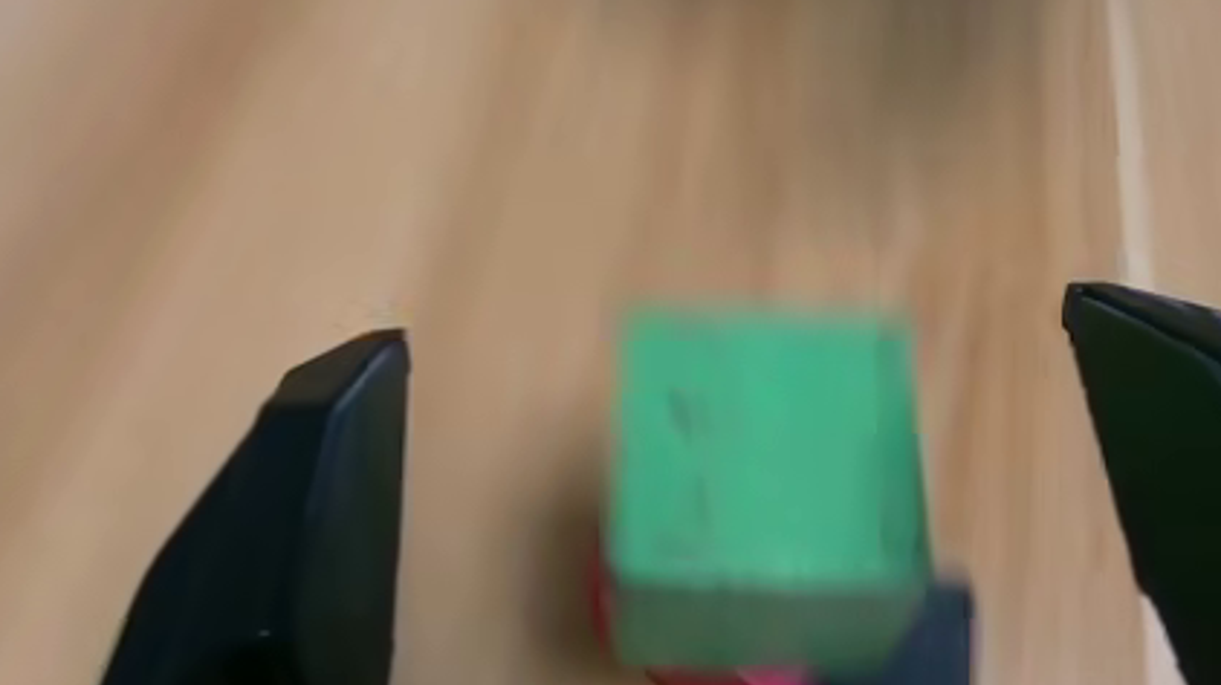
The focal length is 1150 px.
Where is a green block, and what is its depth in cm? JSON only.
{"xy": [768, 489], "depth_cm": 15.9}
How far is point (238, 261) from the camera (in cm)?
25.8
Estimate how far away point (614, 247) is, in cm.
26.2
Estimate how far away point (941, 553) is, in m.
0.22
